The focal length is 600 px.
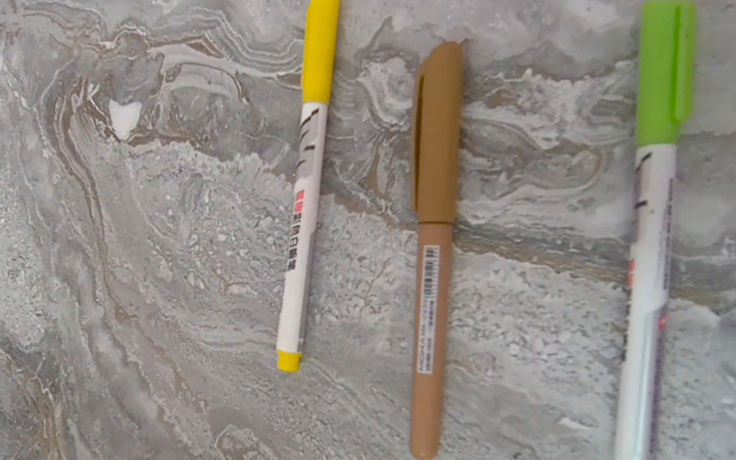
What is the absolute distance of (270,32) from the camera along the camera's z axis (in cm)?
26.4

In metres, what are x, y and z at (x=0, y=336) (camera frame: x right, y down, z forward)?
(-0.210, 0.056, 0.304)

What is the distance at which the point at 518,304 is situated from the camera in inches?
8.77

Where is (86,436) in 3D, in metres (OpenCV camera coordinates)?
(-0.145, 0.100, 0.278)

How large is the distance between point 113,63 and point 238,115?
80 mm

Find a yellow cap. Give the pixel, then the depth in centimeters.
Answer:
(321, 48), 24.4 centimeters

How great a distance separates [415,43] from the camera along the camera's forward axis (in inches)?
9.58

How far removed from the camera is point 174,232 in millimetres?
271

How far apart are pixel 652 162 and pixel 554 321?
0.053 m

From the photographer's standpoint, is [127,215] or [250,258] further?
[127,215]

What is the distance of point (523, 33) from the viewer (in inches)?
9.11

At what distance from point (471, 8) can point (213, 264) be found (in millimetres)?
137

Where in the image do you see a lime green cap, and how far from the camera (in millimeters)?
[663, 75], 207 millimeters

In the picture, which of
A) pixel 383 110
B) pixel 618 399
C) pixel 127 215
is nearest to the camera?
pixel 618 399

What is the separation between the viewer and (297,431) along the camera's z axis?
0.799 feet

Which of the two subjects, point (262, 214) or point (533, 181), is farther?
point (262, 214)

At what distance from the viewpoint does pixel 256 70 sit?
0.264m

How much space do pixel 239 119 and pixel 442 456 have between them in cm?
15.4

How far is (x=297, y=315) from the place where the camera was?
23.8 centimetres
